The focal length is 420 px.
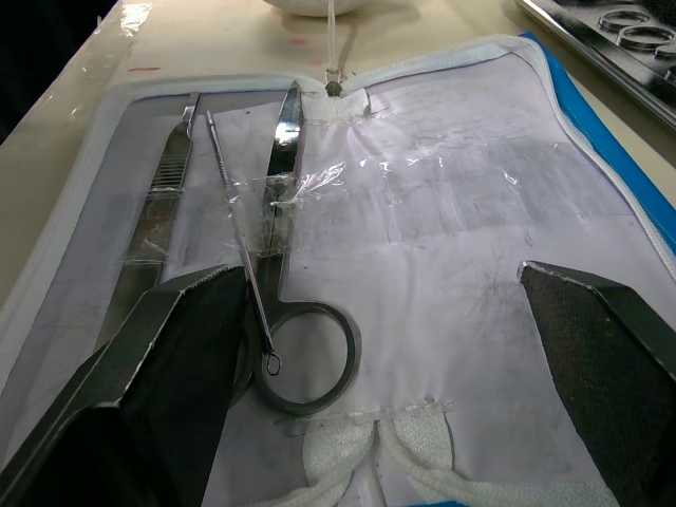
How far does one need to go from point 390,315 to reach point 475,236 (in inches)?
1.37

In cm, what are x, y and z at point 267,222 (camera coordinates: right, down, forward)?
(-2.0, -0.8, 12.1)

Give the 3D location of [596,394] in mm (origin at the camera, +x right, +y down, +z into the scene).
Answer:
(45, 25, 71)

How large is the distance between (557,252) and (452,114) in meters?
0.067

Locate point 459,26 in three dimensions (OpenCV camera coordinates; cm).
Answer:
(6.5, -12.1, 22.1)

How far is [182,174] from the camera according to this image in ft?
0.447

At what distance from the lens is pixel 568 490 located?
0.076m

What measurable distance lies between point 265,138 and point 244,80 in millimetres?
42

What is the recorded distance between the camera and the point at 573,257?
0.109 metres

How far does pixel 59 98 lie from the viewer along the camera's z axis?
0.614ft

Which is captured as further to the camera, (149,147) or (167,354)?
(149,147)

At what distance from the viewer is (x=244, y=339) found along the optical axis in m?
0.098

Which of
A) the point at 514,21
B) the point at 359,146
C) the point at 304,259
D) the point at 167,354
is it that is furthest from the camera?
the point at 514,21

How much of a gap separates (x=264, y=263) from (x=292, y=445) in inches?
1.83

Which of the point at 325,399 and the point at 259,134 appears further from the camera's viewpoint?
the point at 259,134

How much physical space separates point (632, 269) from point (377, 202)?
0.069 meters

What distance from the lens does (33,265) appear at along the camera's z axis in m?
0.110

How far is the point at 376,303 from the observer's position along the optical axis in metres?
0.105

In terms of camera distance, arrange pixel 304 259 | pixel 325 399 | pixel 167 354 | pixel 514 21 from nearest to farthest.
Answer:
1. pixel 167 354
2. pixel 325 399
3. pixel 304 259
4. pixel 514 21

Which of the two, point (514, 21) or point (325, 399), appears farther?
point (514, 21)

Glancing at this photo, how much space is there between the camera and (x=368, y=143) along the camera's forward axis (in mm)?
143

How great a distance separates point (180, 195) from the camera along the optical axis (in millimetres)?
130

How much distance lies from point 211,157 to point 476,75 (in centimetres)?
10.9
